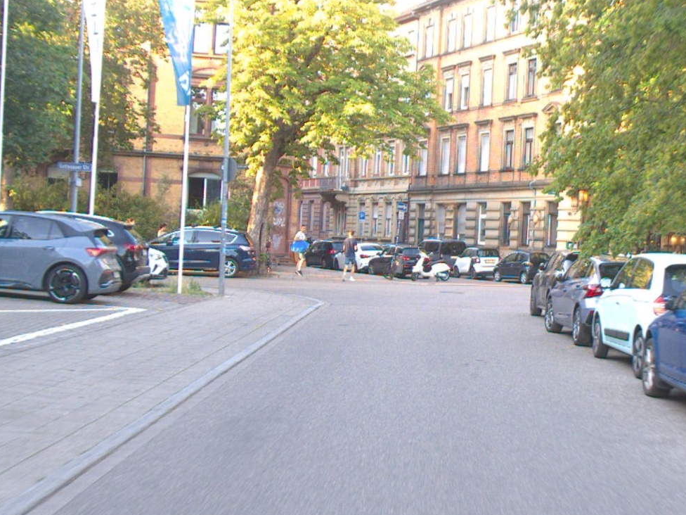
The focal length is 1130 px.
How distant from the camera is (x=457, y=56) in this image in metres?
65.8

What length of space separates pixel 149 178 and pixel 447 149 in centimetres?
2128

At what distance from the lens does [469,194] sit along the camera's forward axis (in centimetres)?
6396

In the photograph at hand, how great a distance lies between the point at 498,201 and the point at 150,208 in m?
22.2

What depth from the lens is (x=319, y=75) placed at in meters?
45.4

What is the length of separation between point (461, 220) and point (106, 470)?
5815 cm

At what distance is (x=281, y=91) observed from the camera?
39.4m

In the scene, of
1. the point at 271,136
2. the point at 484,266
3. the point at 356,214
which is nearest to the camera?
the point at 271,136

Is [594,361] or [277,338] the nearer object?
[594,361]

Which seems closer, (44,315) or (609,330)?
(609,330)

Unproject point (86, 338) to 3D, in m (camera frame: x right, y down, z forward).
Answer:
(-3.56, 1.07, 16.20)

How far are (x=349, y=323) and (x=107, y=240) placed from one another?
15.8 ft

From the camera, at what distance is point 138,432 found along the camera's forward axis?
9312 mm

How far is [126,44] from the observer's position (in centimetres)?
4370

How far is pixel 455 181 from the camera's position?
65405 mm

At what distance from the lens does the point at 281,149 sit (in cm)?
4352

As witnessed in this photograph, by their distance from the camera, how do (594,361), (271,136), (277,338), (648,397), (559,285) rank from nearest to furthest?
(648,397) < (594,361) < (277,338) < (559,285) < (271,136)

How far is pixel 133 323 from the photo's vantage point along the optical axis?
19.0 metres

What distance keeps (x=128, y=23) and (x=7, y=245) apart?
836 inches

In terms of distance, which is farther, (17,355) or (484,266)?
(484,266)

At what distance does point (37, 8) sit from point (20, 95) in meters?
2.46

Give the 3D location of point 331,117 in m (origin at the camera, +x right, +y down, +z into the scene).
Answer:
(-0.39, -4.65, 39.87)

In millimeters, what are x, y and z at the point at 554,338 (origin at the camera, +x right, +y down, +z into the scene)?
(3674, 1343, 19488)
